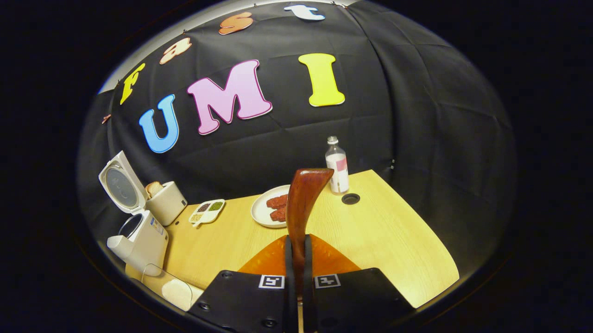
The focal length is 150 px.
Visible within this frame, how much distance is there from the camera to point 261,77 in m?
0.48

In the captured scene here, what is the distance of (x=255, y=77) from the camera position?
481mm

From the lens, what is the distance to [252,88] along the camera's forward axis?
0.50 metres

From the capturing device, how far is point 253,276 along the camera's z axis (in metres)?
0.06

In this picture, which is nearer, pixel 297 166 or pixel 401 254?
pixel 401 254

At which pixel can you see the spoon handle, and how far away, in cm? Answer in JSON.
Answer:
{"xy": [303, 199], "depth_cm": 10.5}

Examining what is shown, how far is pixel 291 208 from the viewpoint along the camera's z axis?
10.8 cm

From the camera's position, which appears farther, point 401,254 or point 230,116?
point 230,116

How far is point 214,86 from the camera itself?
47.3 centimetres

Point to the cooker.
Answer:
[139,236]

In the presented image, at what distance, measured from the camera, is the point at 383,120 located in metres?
0.58

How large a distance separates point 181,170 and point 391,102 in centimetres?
114.8

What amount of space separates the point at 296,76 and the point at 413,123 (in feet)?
1.86

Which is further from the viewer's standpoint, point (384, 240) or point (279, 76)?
point (279, 76)

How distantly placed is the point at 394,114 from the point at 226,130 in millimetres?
786

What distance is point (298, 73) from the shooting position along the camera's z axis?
19.30 inches

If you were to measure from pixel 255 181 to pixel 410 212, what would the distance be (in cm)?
61.5

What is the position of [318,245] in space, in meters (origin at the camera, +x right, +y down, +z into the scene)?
(0.018, 0.074, 0.112)

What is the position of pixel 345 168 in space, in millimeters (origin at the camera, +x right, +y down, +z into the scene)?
(133, -3, 386)
